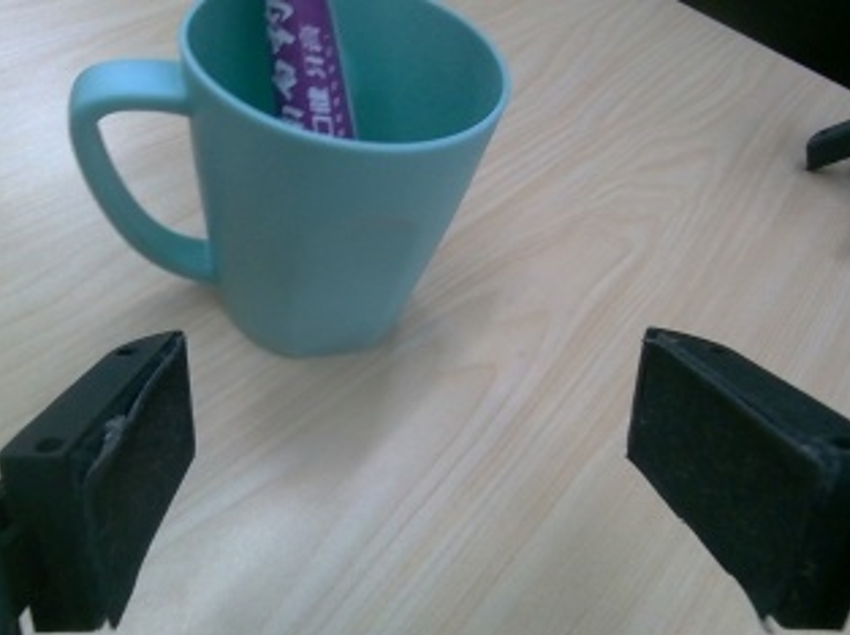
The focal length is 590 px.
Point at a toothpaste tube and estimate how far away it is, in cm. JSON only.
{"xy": [313, 107], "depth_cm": 16.1}
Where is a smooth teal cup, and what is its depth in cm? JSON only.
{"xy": [329, 210], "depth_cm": 14.7}
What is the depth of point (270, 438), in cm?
19.6
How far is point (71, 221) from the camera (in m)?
0.236
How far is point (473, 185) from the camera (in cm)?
29.4
